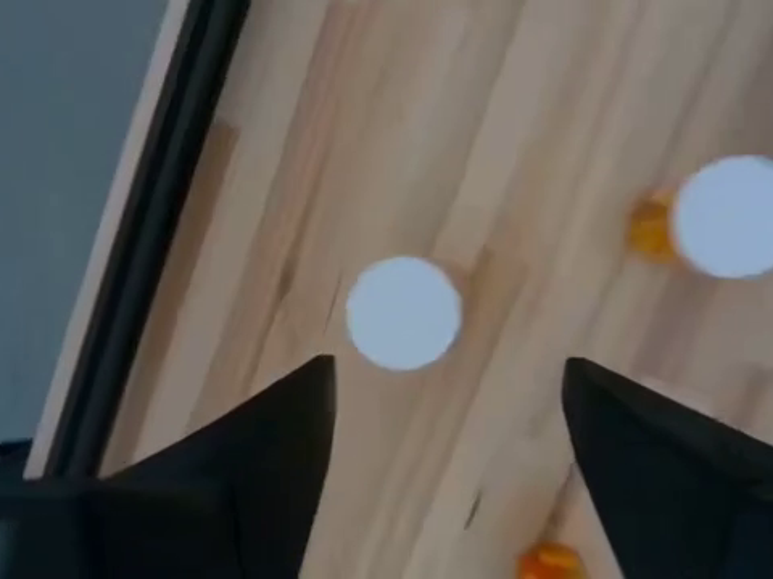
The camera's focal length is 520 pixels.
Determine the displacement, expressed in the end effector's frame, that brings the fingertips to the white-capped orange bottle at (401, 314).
left 1.5 centimetres, down 2.1 centimetres and forward 9.2 centimetres

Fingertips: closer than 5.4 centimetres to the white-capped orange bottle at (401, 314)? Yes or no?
no

